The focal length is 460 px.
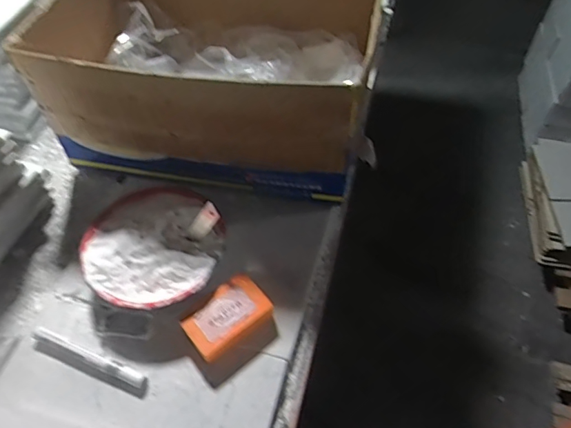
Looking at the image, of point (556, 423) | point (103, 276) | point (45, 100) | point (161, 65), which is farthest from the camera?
point (556, 423)

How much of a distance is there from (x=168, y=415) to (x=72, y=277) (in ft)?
0.728

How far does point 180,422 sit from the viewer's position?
1.564 feet

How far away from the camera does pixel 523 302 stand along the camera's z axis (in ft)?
4.708

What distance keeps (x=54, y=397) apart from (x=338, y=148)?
0.413 m

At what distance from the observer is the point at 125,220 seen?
0.570 metres

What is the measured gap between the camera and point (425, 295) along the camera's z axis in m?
1.356

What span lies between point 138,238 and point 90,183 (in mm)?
186

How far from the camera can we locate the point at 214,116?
1.726ft

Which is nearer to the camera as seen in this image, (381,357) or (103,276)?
(103,276)

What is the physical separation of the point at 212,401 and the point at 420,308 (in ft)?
3.237

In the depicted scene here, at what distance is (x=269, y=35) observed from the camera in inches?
29.53

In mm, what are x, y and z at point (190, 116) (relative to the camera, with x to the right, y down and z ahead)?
(-110, -114, 534)

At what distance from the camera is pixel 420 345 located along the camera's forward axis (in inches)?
52.17

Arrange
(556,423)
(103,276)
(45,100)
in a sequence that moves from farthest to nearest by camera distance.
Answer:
(556,423) → (45,100) → (103,276)

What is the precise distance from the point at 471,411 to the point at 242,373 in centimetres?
103.2

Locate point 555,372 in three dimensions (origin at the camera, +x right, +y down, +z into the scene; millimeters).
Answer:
(697, 408, 1185)

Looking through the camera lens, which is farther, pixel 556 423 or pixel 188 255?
pixel 556 423

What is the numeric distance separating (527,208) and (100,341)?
1.440 meters

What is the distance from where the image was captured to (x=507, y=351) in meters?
1.312

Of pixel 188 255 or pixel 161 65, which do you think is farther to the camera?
pixel 161 65

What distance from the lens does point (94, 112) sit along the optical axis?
565 millimetres

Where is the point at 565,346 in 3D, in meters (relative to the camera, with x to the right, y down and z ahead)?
(0.821, 0.389, 1.344)
